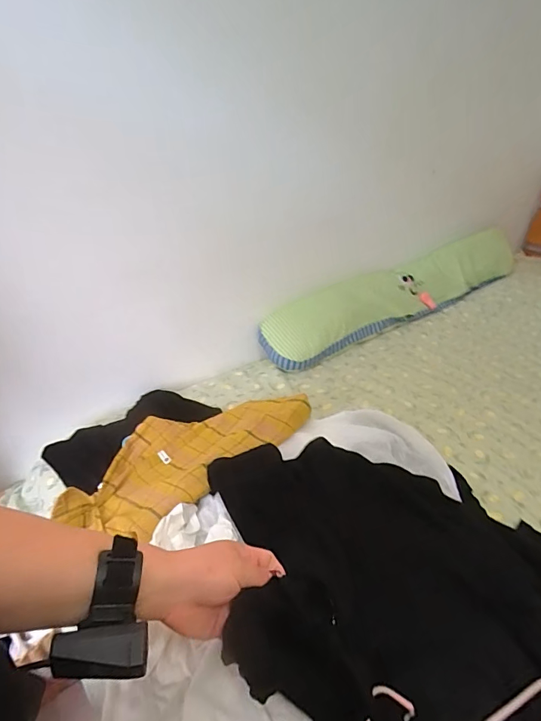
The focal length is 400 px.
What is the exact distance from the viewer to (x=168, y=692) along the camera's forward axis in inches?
20.62

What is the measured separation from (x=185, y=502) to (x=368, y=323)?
827 mm

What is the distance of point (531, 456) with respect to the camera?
920mm

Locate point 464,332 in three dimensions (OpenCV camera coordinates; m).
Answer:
(0.641, -0.094, 1.339)

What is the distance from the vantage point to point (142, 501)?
75.1cm

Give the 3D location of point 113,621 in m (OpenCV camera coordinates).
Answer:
(-0.126, 0.209, 0.323)

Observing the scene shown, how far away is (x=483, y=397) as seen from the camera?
110.2cm

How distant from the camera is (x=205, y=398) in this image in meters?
1.109

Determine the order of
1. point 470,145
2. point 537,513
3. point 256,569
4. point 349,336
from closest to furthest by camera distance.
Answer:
point 256,569, point 537,513, point 470,145, point 349,336

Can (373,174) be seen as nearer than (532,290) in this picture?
Yes

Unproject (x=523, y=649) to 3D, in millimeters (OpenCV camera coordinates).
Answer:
(337, 385, 538)

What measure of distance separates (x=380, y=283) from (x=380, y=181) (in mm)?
422

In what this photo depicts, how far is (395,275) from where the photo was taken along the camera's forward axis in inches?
54.12

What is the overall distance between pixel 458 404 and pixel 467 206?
0.564 meters

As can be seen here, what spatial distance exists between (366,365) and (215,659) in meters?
0.856

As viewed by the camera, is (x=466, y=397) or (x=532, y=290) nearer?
(x=466, y=397)

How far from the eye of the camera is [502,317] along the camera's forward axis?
1390 millimetres

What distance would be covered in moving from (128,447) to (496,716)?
0.757 meters

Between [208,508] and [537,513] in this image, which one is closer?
[208,508]

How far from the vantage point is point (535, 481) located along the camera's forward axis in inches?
33.94

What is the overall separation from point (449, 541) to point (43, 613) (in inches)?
20.43

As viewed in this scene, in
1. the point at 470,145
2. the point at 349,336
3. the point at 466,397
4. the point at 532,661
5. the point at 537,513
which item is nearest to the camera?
the point at 532,661

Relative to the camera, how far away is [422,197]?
3.430 ft
